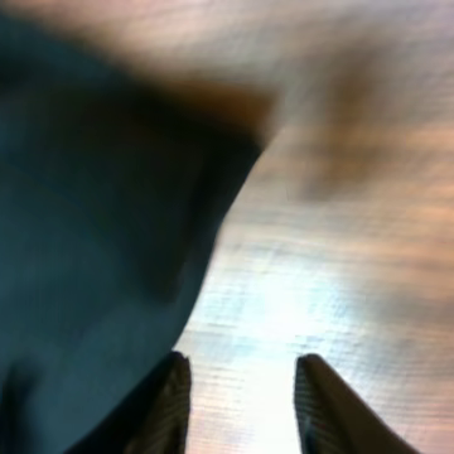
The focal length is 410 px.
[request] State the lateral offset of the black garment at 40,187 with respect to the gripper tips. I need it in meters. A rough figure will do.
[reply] 0.07m left.
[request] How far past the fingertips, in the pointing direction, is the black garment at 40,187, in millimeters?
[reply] 61mm.
